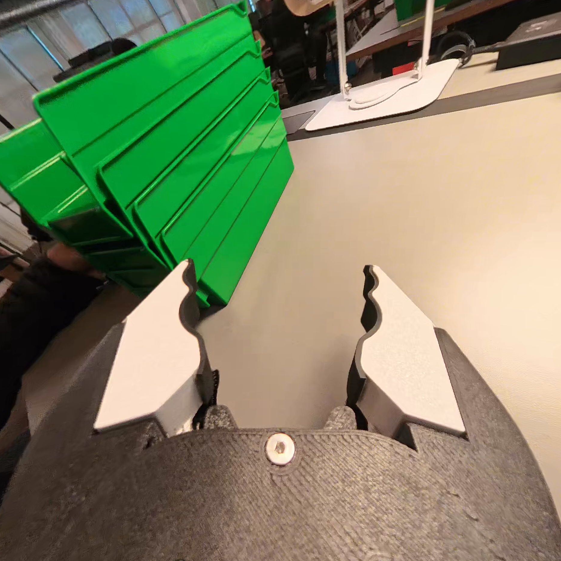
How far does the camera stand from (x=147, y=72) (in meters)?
0.165

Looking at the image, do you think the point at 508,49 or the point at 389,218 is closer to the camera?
the point at 389,218

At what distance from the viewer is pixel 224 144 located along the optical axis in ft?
0.771

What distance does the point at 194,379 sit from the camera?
68mm

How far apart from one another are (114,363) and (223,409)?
0.037 m

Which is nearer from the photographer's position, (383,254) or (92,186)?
(92,186)

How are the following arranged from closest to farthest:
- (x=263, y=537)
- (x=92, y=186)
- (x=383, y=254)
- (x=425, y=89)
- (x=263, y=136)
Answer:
(x=263, y=537), (x=92, y=186), (x=383, y=254), (x=263, y=136), (x=425, y=89)

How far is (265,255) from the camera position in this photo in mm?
282

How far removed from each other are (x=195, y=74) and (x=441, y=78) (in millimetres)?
389

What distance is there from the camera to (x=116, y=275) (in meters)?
0.226

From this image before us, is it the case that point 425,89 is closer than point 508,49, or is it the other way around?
point 508,49

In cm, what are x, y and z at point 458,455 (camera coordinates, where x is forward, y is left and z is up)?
(5.3, -4.0, -3.9)

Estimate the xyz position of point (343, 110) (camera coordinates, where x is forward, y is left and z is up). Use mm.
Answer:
(459, -120, 321)

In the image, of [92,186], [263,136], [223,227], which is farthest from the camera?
[263,136]

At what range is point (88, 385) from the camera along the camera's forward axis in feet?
0.215

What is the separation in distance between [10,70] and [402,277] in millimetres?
8016

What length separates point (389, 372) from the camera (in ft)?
0.233

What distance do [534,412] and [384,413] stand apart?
0.112 metres

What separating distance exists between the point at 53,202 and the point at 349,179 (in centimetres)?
30.4

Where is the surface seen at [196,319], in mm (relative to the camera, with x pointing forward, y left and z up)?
(112, 39, -18)

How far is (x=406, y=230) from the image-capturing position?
0.721 feet

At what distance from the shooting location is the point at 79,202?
212 millimetres

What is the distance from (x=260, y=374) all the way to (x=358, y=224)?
0.174 meters
